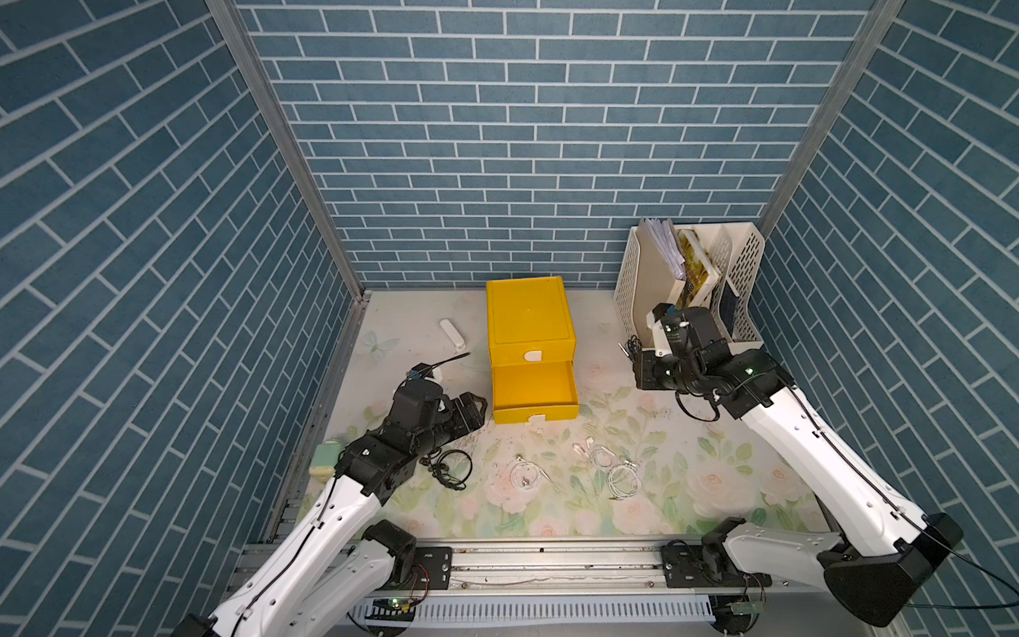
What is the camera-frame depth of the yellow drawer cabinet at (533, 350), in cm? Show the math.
True size ≈ 33.2 cm
Edge pixels: (528, 279), (538, 421)
Size in pixels = √((538 - 528)² + (421 - 279)²) = 142 px
Focal length ≈ 390 px
Depth = focal length × true size / size in pixels = 390 × 33.2 / 142 = 91.2 cm
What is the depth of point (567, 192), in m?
1.013
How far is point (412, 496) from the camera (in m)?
0.846
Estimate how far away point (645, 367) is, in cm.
64.8
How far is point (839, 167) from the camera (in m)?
0.842
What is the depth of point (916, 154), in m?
0.667
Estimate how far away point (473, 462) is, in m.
0.889
